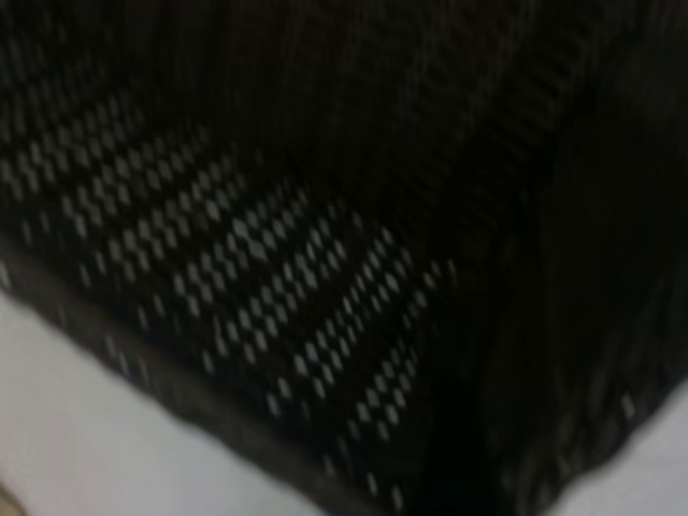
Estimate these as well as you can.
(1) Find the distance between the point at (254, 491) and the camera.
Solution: Approximately 13.4 inches.
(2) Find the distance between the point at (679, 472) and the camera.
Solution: Approximately 9.7 inches.
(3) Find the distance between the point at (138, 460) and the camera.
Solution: Approximately 14.4 inches.
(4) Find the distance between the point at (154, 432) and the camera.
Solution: Approximately 13.8 inches.
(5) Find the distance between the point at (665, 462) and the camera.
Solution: Approximately 9.7 inches.
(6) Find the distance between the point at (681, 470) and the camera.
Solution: Approximately 9.7 inches.
